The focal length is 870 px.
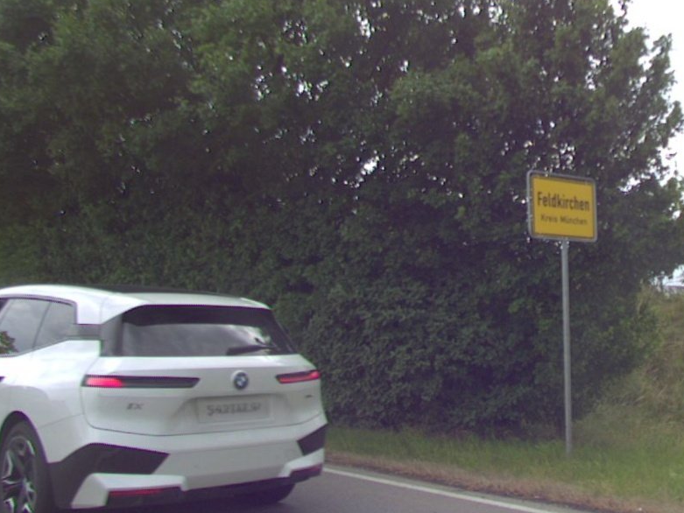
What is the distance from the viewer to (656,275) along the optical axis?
400 inches

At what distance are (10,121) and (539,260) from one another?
918 cm

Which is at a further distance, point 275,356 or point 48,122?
point 48,122

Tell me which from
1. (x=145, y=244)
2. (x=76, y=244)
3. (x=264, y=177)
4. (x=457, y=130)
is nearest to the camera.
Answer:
(x=457, y=130)

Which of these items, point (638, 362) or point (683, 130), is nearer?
point (683, 130)

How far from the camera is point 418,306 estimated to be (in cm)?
1080

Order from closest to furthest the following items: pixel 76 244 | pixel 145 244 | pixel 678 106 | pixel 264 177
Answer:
1. pixel 678 106
2. pixel 264 177
3. pixel 145 244
4. pixel 76 244

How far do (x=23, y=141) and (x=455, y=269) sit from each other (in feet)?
25.4

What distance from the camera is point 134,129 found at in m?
13.4

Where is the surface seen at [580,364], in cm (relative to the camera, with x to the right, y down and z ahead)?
(286, 127, 1019)

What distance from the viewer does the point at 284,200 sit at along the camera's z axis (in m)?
12.1

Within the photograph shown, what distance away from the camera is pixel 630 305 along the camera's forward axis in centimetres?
1024

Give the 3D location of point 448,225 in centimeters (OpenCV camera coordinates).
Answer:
(131, -37, 1055)

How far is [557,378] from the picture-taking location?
1010 centimetres

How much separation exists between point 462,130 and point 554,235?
182 centimetres

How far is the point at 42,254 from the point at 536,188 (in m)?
10.9

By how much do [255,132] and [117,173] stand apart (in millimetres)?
2956

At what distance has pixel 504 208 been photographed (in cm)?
1023

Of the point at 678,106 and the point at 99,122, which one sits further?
the point at 99,122

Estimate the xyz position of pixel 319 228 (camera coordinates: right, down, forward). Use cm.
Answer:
(-25, -33, 1130)

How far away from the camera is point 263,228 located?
1242 cm

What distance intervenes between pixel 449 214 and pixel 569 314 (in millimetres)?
2529

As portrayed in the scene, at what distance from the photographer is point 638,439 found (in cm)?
1210
